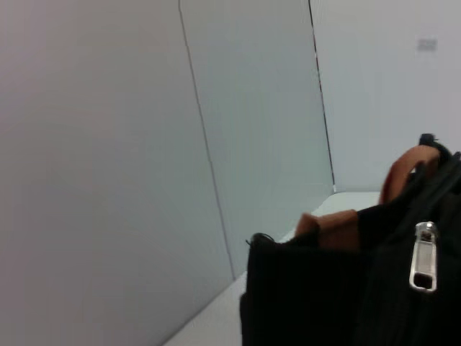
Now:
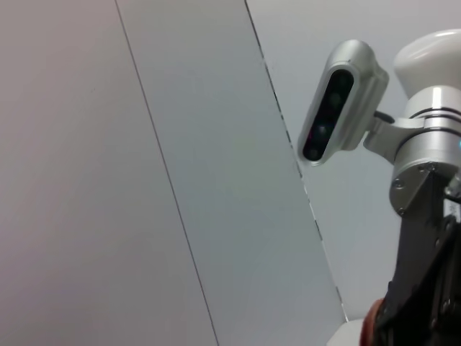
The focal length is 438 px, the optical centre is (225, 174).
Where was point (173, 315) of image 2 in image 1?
[176, 158]
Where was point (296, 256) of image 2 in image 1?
[297, 124]
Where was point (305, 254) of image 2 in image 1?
[306, 124]
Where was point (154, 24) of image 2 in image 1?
out of view
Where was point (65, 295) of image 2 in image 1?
[70, 119]
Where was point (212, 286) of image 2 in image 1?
[215, 138]
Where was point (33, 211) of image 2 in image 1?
[36, 22]
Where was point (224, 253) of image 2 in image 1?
[229, 108]
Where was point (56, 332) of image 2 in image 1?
[62, 154]
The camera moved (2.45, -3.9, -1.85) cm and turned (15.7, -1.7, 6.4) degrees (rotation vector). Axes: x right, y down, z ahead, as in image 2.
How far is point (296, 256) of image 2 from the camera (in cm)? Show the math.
In image 1: (297, 124)
Lens distortion: small
Without the rotation = (297, 124) rotated by (-15.7, 1.7, -6.4) degrees = (311, 236)
Disparity in y = 236 − 256 = -20 px
Pixels from centre = 236 − 174 = 62 px
Depth = (focal length × move down − pixels from centre × move ahead) / disparity = (438 × (-3.9) − 62 × (-1.85)) / (-20) = (-1708.2 − (-114.7)) / (-20) = -1593.5 / (-20) = 79.7 cm
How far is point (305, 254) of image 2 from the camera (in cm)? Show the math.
In image 1: (306, 124)
Lens distortion: small
Without the rotation = (306, 124) rotated by (-15.7, 1.7, -6.4) degrees = (321, 235)
Disparity in y = 235 − 254 = -19 px
Pixels from centre = 235 − 174 = 61 px
Depth = (focal length × move down − pixels from centre × move ahead) / disparity = (438 × (-3.9) − 61 × (-1.85)) / (-19) = (-1708.2 − (-112.85)) / (-19) = -1595.35 / (-19) = 84.0 cm
